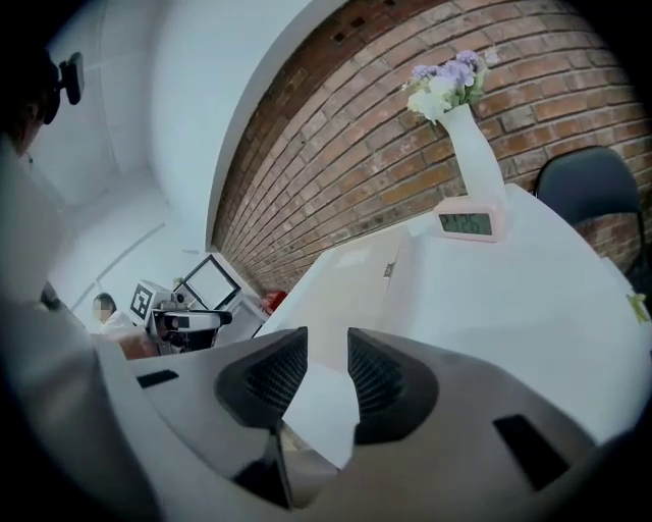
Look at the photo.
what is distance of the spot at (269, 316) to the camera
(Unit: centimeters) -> The spot at (269, 316) lies at roughly 175.1 cm from the camera.
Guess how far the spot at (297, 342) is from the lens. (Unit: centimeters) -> The estimated depth of the spot at (297, 342) from the camera is 9.9 cm.
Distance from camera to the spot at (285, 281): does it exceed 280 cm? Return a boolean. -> false
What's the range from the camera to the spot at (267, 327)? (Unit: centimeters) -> Relative to the camera, the spot at (267, 327) sits at a depth of 49.2 cm.
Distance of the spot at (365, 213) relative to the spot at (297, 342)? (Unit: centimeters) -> The distance separating the spot at (297, 342) and the spot at (365, 213) is roughly 55.7 cm.
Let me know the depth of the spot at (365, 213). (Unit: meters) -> The z-distance from the camera to the spot at (365, 213) is 0.581 m.
